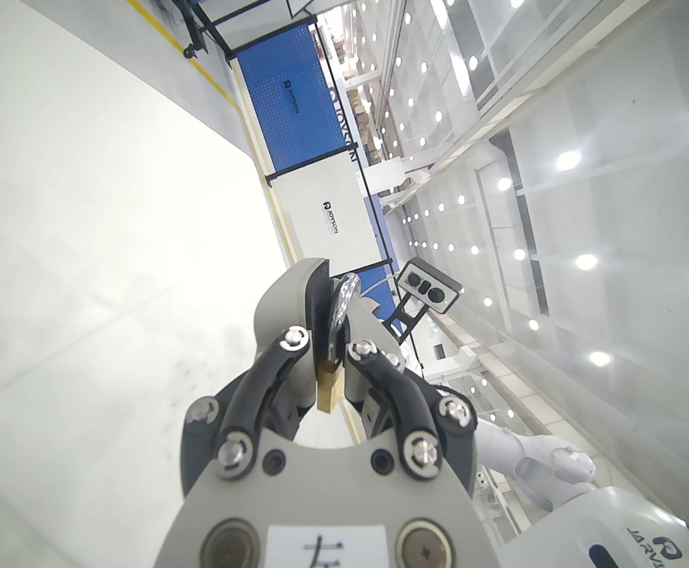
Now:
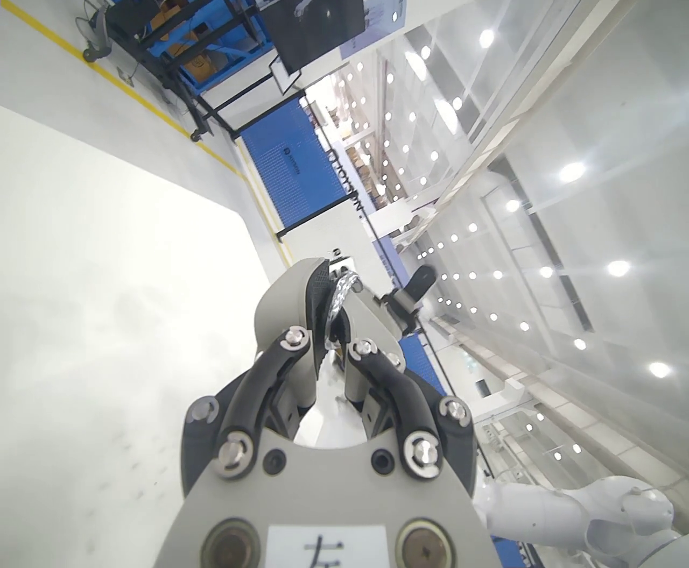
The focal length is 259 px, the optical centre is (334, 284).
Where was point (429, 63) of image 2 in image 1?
[451, 11]
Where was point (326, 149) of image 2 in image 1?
[328, 87]
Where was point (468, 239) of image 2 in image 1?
[454, 210]
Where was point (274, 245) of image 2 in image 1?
[263, 189]
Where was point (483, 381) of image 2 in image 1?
[441, 346]
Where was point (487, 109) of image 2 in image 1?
[502, 76]
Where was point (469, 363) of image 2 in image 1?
[431, 328]
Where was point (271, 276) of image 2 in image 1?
[258, 221]
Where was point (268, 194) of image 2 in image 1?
[261, 130]
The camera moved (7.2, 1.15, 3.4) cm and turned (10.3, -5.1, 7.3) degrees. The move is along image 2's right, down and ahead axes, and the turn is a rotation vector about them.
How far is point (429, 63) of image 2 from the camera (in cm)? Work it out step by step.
Match in image 1: (451, 11)
Lens distortion: too large to triangulate
Depth ≈ 541.5 cm
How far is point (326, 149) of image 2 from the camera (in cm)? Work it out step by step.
Match in image 1: (328, 87)
Lens distortion: too large to triangulate
Depth ≈ 315.0 cm
